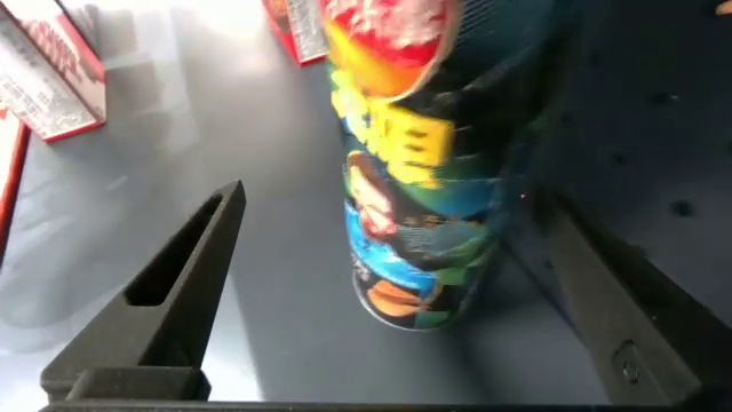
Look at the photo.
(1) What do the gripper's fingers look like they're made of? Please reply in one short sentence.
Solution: They look like dark, hard plastic or metal.
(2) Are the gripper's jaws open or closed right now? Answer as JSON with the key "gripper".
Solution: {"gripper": "open"}
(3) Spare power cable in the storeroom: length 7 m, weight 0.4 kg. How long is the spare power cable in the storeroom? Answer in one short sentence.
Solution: The spare power cable is 7 m long.
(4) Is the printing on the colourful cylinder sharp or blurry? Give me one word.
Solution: Blurry
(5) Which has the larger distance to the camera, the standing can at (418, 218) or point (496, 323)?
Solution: Point (496, 323).
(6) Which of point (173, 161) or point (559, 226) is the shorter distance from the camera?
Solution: Point (559, 226).
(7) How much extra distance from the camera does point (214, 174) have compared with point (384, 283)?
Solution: About 12.2 cm.
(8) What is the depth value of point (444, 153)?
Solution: About 9.4 cm.
